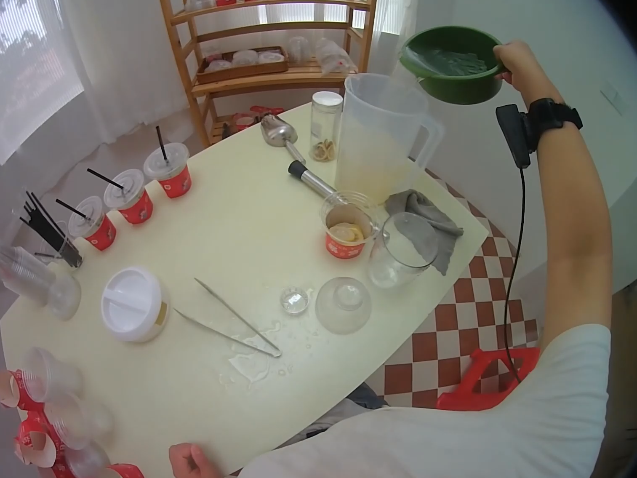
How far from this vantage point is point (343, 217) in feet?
1.496

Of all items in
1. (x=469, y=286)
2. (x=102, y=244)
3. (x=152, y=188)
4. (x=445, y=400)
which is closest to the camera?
(x=102, y=244)

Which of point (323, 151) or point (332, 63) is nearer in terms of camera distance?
point (323, 151)

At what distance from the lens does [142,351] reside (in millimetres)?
315

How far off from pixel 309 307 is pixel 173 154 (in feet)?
1.281

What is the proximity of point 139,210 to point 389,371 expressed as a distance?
112.4 centimetres

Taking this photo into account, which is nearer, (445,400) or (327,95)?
(327,95)

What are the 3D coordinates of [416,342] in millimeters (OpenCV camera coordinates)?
(474, 478, 1096)

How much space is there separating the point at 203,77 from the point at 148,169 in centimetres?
59.3

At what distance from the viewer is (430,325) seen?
3.727ft

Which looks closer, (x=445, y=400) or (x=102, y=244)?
(x=102, y=244)

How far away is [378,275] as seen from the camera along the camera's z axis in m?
0.436

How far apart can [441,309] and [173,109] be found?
5.494ft

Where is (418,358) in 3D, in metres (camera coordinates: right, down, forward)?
(0.481, 0.549, 1.060)

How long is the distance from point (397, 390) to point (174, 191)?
1.142 m

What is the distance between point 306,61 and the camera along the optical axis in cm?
91.1

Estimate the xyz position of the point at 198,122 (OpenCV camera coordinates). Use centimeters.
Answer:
(-47.2, -48.1, 89.2)

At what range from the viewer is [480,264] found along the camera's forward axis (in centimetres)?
135.2

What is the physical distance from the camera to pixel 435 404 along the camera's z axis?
94.1 centimetres

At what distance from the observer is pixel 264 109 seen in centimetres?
119.8

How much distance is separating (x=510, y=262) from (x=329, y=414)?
1578mm

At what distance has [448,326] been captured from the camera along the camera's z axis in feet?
3.744

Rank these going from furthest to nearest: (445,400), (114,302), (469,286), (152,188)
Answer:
(469,286)
(445,400)
(152,188)
(114,302)
